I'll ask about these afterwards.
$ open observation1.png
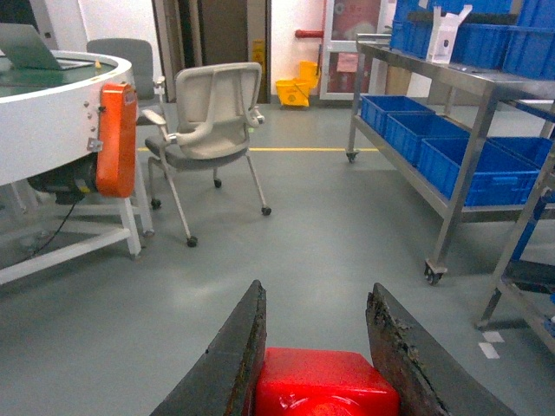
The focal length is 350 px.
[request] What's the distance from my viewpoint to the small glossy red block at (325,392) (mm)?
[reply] About 74 mm.
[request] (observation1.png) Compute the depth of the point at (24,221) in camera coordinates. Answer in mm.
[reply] About 1692 mm.
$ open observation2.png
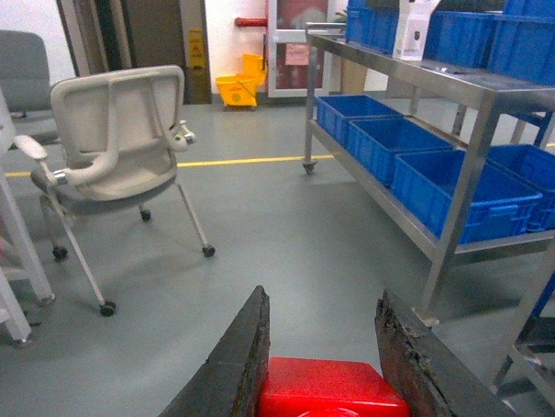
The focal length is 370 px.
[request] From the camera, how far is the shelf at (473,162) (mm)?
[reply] About 983 mm.
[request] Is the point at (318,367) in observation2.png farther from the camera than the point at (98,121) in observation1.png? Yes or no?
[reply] No.
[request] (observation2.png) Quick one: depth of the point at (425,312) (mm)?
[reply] About 1268 mm.
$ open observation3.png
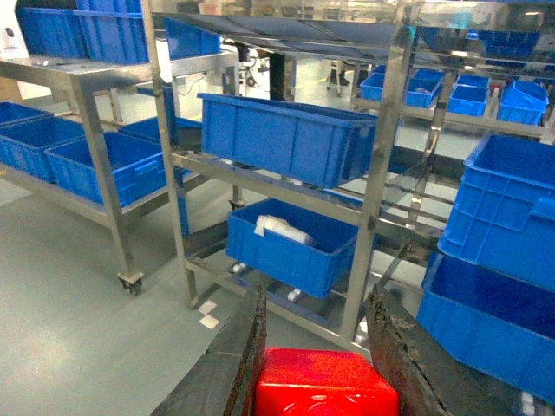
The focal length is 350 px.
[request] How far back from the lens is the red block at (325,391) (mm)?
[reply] About 75 mm.
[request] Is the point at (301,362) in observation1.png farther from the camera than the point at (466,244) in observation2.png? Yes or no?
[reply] No.
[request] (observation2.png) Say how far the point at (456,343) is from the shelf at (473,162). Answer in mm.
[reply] About 726 mm.
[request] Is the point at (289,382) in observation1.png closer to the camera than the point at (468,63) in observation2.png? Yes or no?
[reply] Yes.
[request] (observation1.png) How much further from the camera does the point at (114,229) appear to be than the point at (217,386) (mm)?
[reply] About 1585 mm.
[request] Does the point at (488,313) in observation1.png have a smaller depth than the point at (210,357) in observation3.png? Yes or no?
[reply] No.
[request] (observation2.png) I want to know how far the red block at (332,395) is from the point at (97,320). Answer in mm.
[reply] About 1542 mm.
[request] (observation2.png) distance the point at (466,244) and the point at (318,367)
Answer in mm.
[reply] About 1254 mm.
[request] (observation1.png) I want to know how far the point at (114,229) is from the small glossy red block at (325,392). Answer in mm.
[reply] About 1766 mm.
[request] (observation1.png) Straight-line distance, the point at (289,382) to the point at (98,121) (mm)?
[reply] About 1467 mm.
